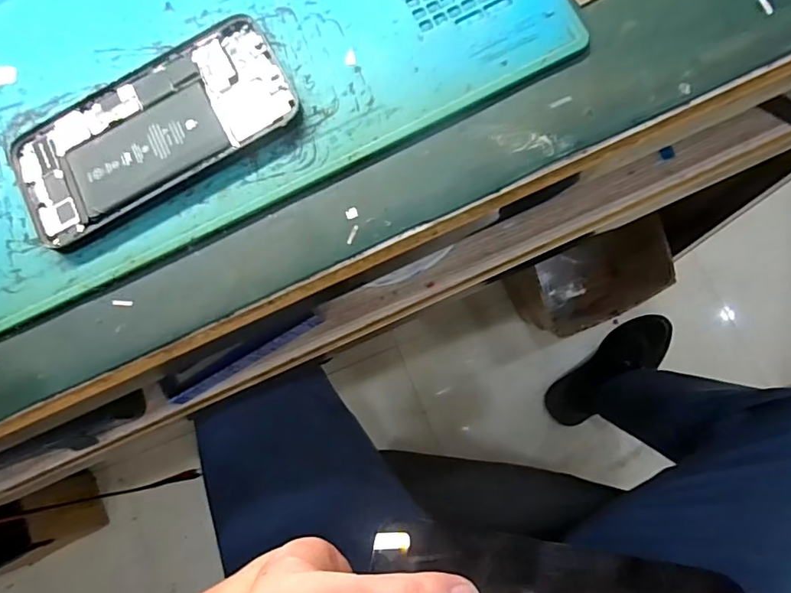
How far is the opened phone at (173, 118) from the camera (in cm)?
25.9
